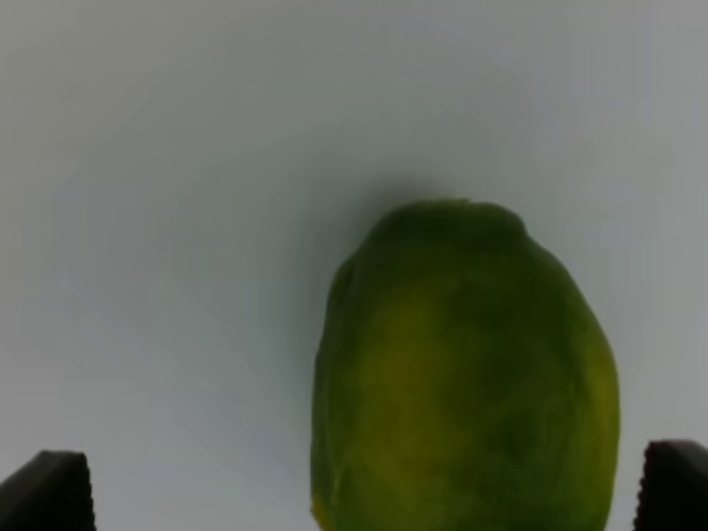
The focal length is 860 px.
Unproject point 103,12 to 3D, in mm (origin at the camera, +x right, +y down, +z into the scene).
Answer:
(-56, -56, 194)

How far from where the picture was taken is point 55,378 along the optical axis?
21.1 cm

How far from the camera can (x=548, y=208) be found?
20.7 cm

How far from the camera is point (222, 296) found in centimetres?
20.8

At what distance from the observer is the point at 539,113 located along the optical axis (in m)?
0.20

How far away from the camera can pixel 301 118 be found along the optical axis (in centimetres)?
19.9

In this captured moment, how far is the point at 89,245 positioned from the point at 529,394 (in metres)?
0.11

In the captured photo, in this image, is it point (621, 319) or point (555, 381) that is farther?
point (621, 319)

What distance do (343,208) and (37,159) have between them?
0.07 metres

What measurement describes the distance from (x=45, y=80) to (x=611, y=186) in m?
0.13

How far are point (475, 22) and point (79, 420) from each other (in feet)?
0.44

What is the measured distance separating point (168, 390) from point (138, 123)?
6.5 centimetres

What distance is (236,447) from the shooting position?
21.7cm

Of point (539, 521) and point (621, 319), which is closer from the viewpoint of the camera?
point (539, 521)

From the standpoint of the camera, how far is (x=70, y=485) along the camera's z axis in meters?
0.11

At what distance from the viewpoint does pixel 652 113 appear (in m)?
0.20

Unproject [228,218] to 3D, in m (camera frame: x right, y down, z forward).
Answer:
(-0.030, -0.011, 0.203)

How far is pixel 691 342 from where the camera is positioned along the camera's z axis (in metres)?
0.22

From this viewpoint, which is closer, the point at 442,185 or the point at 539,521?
the point at 539,521

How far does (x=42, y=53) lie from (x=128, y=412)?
0.09m

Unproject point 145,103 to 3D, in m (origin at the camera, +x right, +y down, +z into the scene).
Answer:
(-0.048, -0.037, 0.198)
